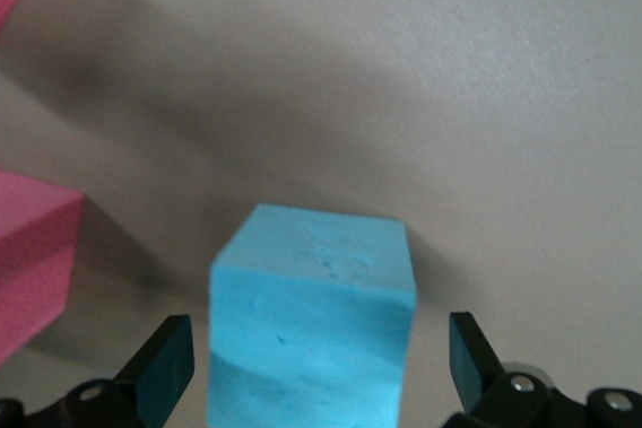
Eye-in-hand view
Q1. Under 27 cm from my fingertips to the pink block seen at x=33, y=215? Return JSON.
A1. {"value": true}

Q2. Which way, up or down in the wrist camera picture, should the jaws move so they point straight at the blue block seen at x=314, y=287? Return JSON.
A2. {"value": "up"}

